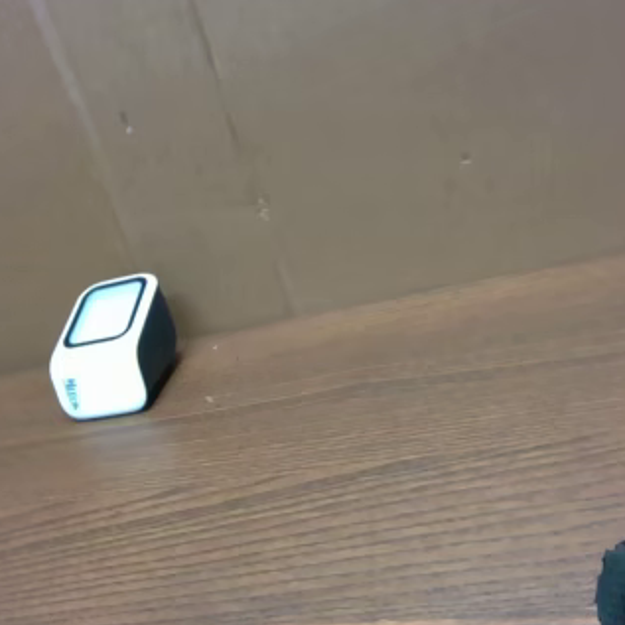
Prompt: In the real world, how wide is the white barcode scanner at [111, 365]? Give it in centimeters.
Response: Around 11.8 cm.

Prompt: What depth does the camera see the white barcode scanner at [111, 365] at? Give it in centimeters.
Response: Around 55.5 cm.

